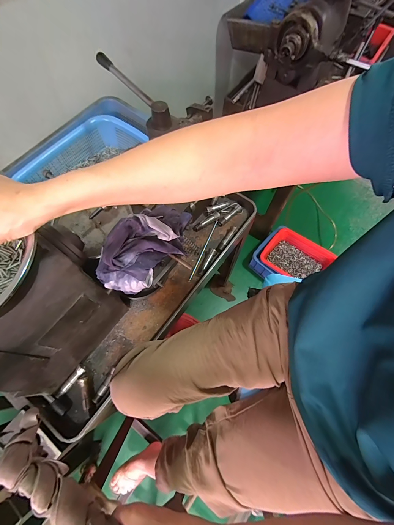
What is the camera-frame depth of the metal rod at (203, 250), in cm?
61.2
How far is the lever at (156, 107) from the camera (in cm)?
43.7
